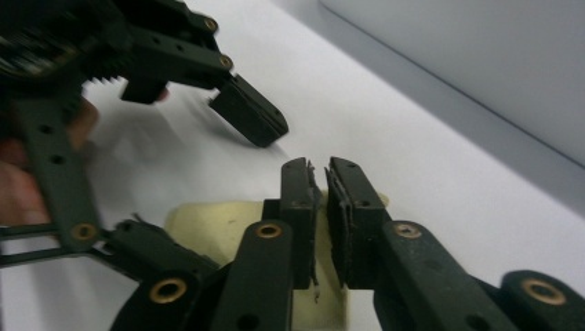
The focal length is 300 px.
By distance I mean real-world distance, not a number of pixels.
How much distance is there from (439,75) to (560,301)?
17.0 cm

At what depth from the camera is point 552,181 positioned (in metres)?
0.150

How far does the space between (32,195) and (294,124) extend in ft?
0.421

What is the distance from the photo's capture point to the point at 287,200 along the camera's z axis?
0.263 feet

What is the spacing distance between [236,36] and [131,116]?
0.337 ft

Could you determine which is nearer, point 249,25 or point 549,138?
point 549,138

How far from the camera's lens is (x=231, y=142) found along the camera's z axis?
17.8 centimetres

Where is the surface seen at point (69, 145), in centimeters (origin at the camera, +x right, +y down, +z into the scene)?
(-6.8, -0.6, 9.1)

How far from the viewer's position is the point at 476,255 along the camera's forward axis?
5.21 inches

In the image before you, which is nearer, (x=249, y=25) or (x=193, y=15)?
(x=193, y=15)

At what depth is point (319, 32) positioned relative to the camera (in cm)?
23.4

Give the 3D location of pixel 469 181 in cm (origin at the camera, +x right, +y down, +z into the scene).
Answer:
(9.2, 0.8, 15.3)

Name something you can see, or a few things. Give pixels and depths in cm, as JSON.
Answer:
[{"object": "cloth", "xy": [213, 221], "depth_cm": 10.0}]

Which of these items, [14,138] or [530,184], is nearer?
[14,138]

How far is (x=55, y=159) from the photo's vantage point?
8.8 cm

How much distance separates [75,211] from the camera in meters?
0.085

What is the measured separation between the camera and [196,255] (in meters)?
0.085

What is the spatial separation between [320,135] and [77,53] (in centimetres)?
11.9
